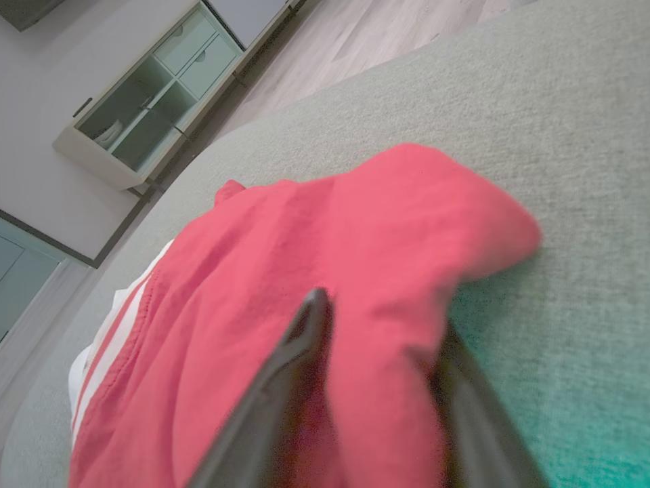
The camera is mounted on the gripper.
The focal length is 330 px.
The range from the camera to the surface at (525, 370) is 7 cm.
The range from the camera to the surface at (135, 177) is 176 cm.
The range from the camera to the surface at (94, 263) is 191 cm.
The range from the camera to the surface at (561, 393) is 7 cm.
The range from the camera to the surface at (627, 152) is 9 cm.
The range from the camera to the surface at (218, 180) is 33 cm.
